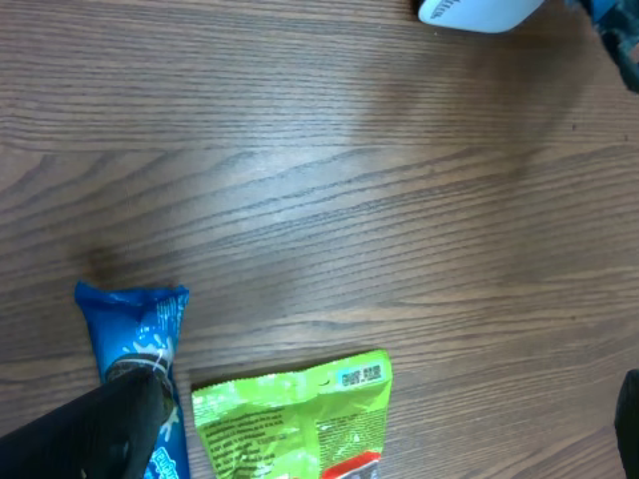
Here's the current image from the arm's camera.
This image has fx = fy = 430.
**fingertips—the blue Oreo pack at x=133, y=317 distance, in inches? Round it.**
8 inches

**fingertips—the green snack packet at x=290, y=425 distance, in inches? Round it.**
9 inches

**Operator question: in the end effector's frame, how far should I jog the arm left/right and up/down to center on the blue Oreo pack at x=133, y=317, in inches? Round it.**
left by 6 inches, down by 3 inches

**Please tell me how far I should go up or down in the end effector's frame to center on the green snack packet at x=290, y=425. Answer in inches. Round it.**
down by 7 inches

